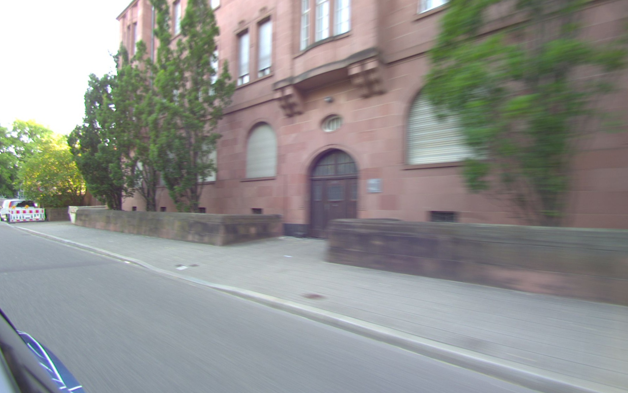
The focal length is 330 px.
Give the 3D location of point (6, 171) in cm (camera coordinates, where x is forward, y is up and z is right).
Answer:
(5631, 422, -5343)

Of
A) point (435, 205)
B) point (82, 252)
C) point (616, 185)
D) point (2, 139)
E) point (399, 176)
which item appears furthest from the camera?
point (2, 139)

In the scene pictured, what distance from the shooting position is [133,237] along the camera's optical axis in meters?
14.7

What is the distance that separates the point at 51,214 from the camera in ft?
89.9

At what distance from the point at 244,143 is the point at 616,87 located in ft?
42.1

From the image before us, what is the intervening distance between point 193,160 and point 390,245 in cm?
1056

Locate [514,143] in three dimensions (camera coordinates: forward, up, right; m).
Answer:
(5.04, 0.78, 3.05)

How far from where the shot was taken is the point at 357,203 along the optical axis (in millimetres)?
11282

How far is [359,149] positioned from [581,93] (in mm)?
6416

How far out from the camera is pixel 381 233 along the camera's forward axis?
7005mm

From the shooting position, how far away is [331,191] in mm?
12091

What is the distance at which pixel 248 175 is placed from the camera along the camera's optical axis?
15.1 m

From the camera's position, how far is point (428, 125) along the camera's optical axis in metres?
9.67

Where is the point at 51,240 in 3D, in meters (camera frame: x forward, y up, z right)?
(15.01, -1.95, -12.13)

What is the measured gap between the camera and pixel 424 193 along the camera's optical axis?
939cm

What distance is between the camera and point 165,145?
481 inches

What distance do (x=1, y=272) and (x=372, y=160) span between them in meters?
9.83

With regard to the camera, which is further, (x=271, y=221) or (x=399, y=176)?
(x=271, y=221)

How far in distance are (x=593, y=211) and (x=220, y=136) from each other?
13599 mm

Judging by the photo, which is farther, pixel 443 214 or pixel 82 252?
pixel 82 252

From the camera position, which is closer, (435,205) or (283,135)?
(435,205)

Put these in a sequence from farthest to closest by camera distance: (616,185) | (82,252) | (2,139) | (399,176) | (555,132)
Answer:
(2,139) → (82,252) → (399,176) → (616,185) → (555,132)

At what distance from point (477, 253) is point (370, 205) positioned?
198 inches
